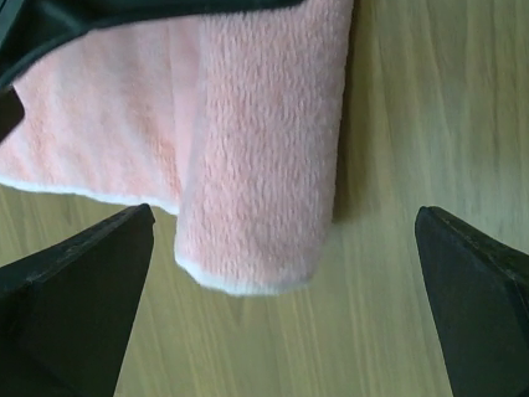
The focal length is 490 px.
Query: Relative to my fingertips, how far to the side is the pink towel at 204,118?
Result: 3 centimeters to the left
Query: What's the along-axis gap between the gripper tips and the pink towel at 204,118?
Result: 6 centimeters
